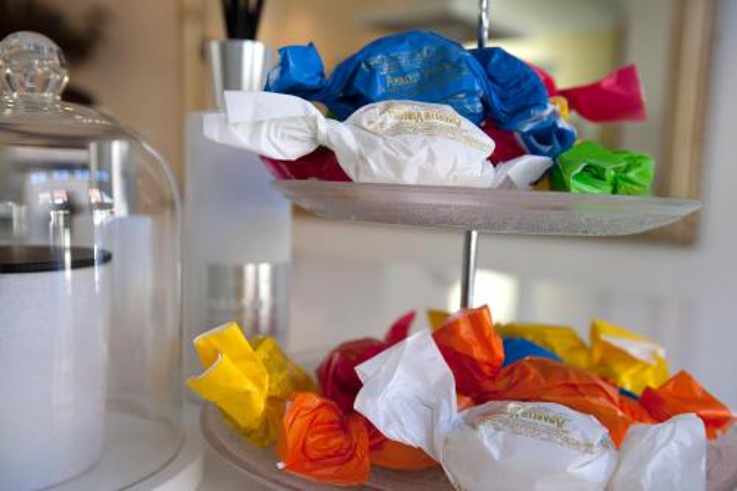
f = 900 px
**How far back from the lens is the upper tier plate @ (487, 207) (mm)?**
Close to 389 millimeters.

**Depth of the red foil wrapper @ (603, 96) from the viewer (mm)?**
It's about 535 millimeters away.

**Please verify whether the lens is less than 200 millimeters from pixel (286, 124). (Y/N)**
N

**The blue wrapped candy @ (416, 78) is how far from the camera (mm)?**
Somewhere near 446 millimeters.

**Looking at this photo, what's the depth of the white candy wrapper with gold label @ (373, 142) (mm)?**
Maybe 410 millimeters.

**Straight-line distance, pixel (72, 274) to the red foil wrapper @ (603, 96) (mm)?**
Somewhere around 319 millimeters.

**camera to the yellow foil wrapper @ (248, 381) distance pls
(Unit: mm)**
Looks like 404 millimeters.

